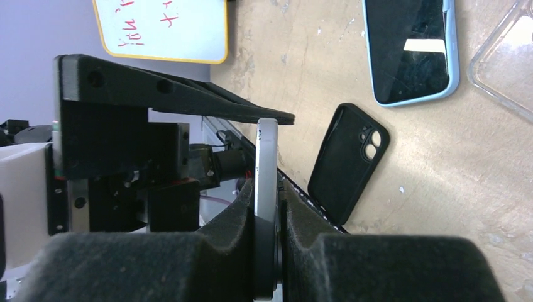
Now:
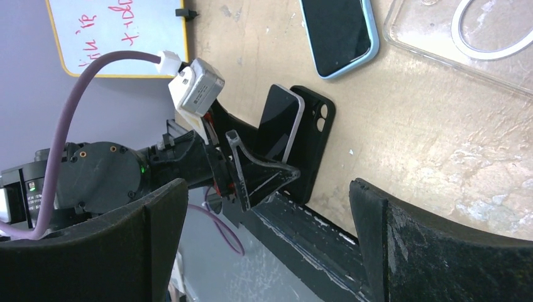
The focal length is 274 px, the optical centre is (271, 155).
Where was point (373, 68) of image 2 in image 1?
[445, 107]
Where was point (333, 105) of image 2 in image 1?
[387, 134]
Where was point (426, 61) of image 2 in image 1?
[519, 116]
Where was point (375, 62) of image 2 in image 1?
[449, 100]
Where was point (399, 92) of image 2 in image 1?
[474, 143]
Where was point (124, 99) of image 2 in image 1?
hidden
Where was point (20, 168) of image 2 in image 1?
moved
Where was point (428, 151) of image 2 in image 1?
[500, 217]
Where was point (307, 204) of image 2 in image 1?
[344, 226]
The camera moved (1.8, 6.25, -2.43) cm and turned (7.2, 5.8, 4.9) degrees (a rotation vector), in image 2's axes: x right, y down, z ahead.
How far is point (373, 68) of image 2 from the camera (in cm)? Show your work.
Match in image 1: (445, 107)
Lens distortion: small
With the camera's turn undone = (445, 107) rotated by (-7.2, -5.8, -4.9) degrees = (403, 131)
Shift in y = 131 - 68 = 63 px
Pixels from centre = 131 - 155 = -24 px
Depth = (focal length * move down - pixels from centre * move ahead) / shift = (274 * 6.25 - (-24) * (-2.43)) / 63 = (1712.5 - 58.32) / 63 = 1654.18 / 63 = 26.3 cm
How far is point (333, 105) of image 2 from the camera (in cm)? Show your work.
Match in image 1: (387, 134)
Lens distortion: small
With the camera's turn undone = (387, 134) rotated by (-7.2, -5.8, -4.9) degrees = (355, 160)
Shift in y = 160 - 105 = 55 px
Pixels from centre = 160 - 155 = 5 px
Depth = (focal length * move down - pixels from centre * move ahead) / shift = (274 * 6.25 - 5 * (-2.43)) / 55 = (1712.5 - (-12.15)) / 55 = 1724.65 / 55 = 31.4 cm
